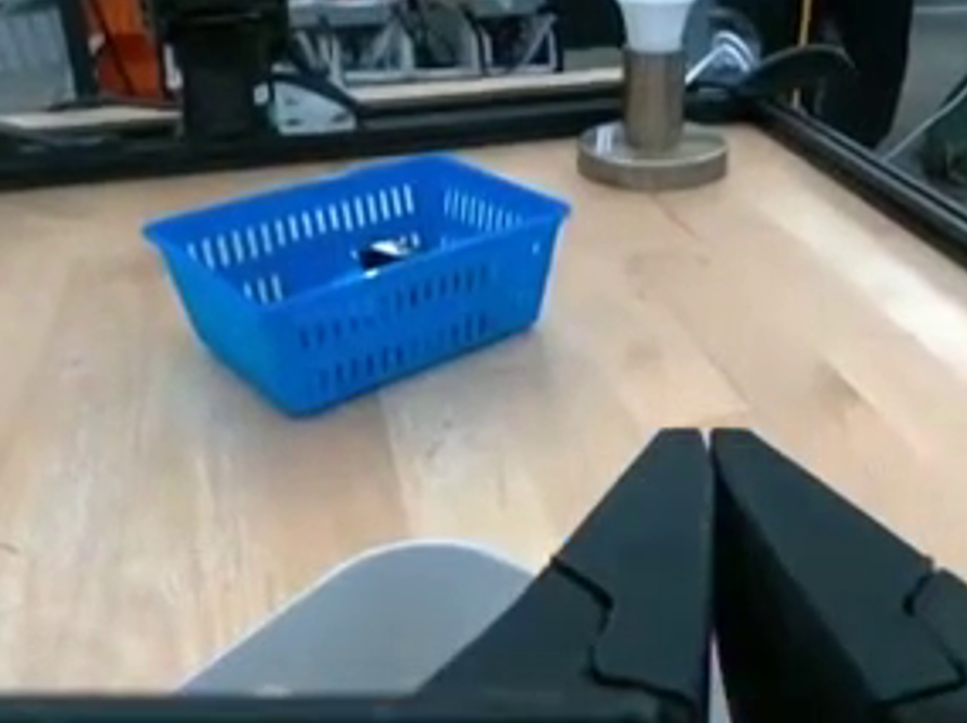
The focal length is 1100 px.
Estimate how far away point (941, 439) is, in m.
0.416
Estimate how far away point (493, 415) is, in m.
0.436
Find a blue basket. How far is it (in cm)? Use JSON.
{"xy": [324, 327], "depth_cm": 42.0}
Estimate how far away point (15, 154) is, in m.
0.680
